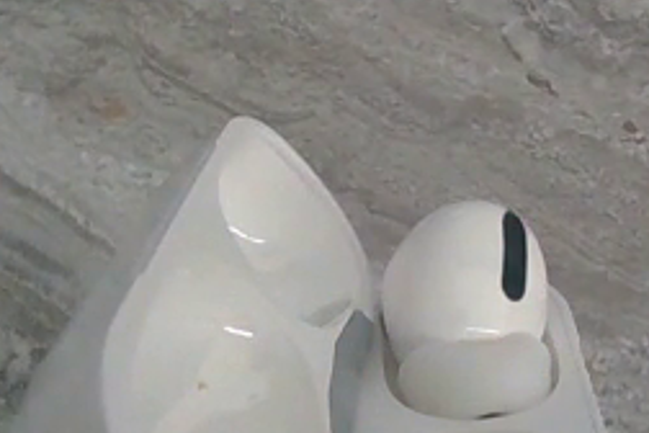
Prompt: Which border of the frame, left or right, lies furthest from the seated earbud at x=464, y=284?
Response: left

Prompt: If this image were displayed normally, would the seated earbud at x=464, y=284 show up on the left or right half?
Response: right

